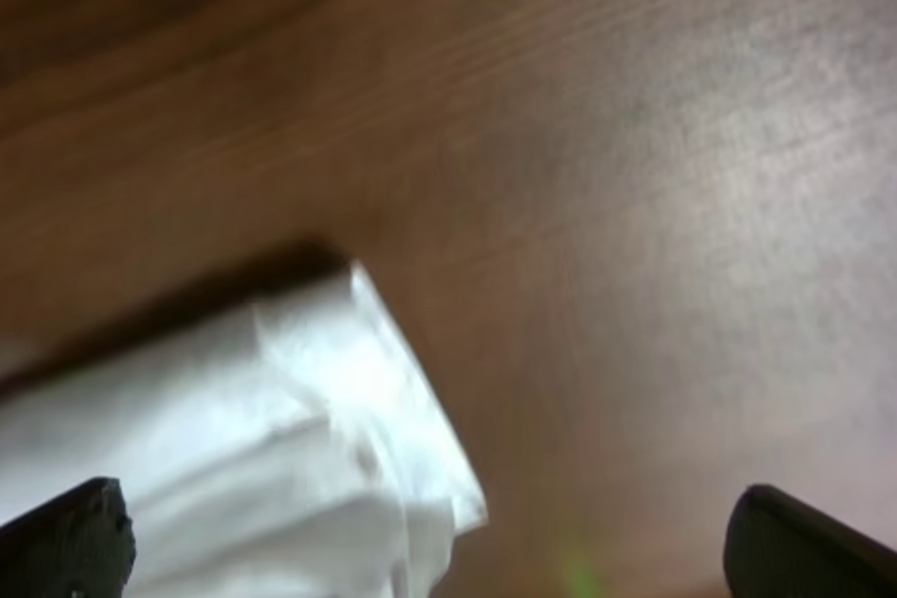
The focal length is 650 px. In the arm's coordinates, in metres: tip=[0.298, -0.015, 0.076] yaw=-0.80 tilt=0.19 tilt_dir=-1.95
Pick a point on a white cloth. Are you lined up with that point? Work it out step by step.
White cloth: pixel (264, 427)
Where the gripper would land: (404, 223)
Offset right in the picture: about -0.045 m
Offset up in the picture: about -0.071 m
Picture right, in the arm's axes = (cos(yaw), sin(yaw)) = (cos(-0.80), sin(-0.80)) = (0.697, -0.717)
Picture up, in the arm's axes = (-sin(yaw), cos(yaw)) = (0.717, 0.697)
Move = offset right * picture right + offset up * picture up = -0.045 * (0.697, -0.717) + (-0.071) * (0.717, 0.697) = (-0.082, -0.017) m
Goal = tip + move = (0.298, -0.015) + (-0.082, -0.017) = (0.216, -0.032) m
Length of the move = sqrt((-0.082)^2 + (-0.017)^2) = 0.084 m
Lined up (within 0.02 m)? 0.084 >= 0.02, so no
